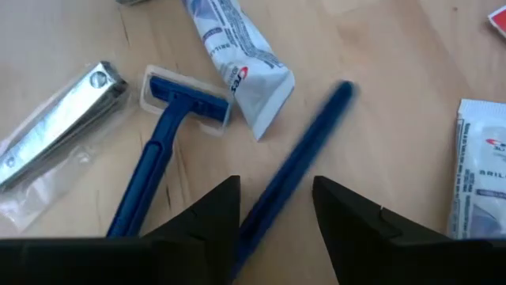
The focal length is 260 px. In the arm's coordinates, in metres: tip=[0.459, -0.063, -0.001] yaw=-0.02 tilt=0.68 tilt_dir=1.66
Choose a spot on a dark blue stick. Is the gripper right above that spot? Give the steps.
Dark blue stick: at (304, 150)
Going straight down, the gripper lands at: (278, 190)
Gap right in the image ≈ 0.012 m
Gap up in the image ≈ 0.017 m
Image right, in the arm's axes = (cos(yaw), sin(yaw)) = (cos(-0.02), sin(-0.02)) = (1.000, -0.020)
Image up, in the arm's axes = (-sin(yaw), cos(yaw)) = (0.020, 1.000)
Move = gap right × image right + gap up × image up = 0.012 × (1.000, -0.020) + 0.017 × (0.020, 1.000) = (0.012, 0.017) m
Goal = tip + move = (0.459, -0.063) + (0.012, 0.017) = (0.471, -0.046) m
Distance to move = √(0.012² + 0.017²) = 0.021 m
Lined up (within 0.02 m)? 0.021 ≥ 0.02, so no
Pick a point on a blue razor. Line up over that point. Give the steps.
Blue razor: at (162, 146)
Going straight down, the gripper lands at: (278, 190)
Gap right in the image ≈ -0.047 m
Gap up in the image ≈ 0.016 m
Image right, in the arm's axes = (cos(yaw), sin(yaw)) = (cos(-0.02), sin(-0.02)) = (1.000, -0.020)
Image up, in the arm's axes = (-sin(yaw), cos(yaw)) = (0.020, 1.000)
Move = gap right × image right + gap up × image up = -0.047 × (1.000, -0.020) + 0.016 × (0.020, 1.000) = (-0.047, 0.017) m
Goal = tip + move = (0.459, -0.063) + (-0.047, 0.017) = (0.412, -0.046) m
Distance to move = √((-0.047)² + 0.017²) = 0.050 m
Lined up before moving (within 0.02 m)? 0.050 ≥ 0.02, so no
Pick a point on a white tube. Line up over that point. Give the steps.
White tube: at (236, 55)
Going straight down, the gripper lands at: (278, 190)
Gap right in the image ≈ -0.016 m
Gap up in the image ≈ 0.052 m
Image right, in the arm's axes = (cos(yaw), sin(yaw)) = (cos(-0.02), sin(-0.02)) = (1.000, -0.020)
Image up, in the arm's axes = (-sin(yaw), cos(yaw)) = (0.020, 1.000)
Move = gap right × image right + gap up × image up = -0.016 × (1.000, -0.020) + 0.052 × (0.020, 1.000) = (-0.015, 0.052) m
Goal = tip + move = (0.459, -0.063) + (-0.015, 0.052) = (0.444, -0.011) m
Distance to move = √((-0.015)² + 0.052²) = 0.054 m
Lined up before moving (within 0.02 m)? 0.054 ≥ 0.02, so no
